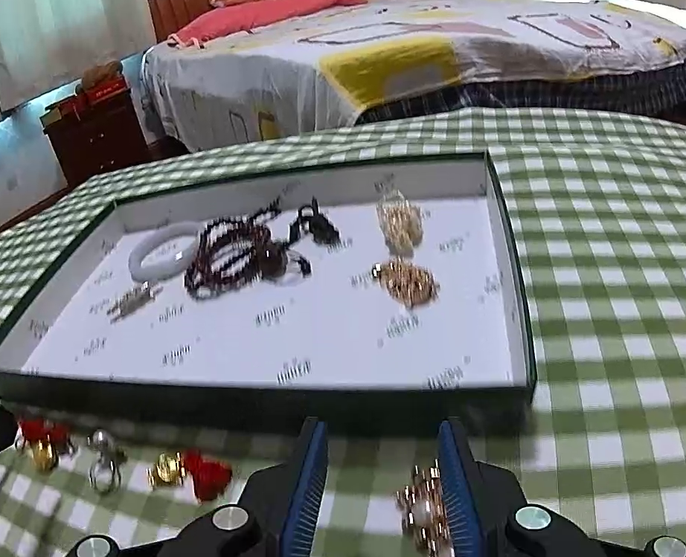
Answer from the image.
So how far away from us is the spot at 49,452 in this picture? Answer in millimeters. 199 mm
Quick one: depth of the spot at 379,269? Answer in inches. 10.6 in
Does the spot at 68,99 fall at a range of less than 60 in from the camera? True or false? false
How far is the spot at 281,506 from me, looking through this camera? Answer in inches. 3.0 in
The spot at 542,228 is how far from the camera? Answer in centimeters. 28.2 cm
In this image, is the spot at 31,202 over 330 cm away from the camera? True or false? false
